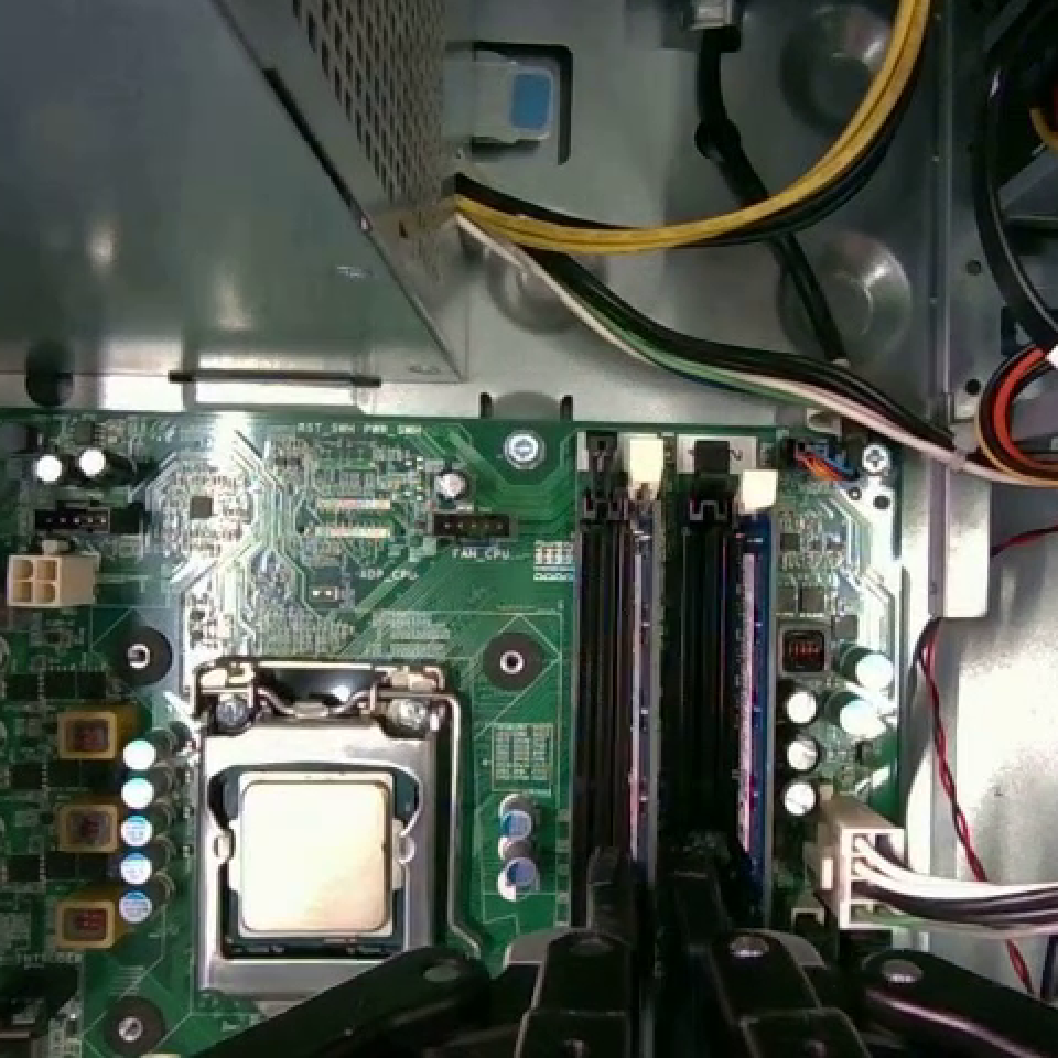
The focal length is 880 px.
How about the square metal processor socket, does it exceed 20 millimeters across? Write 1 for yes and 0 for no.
1
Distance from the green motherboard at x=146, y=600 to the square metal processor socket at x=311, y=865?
63 millimeters
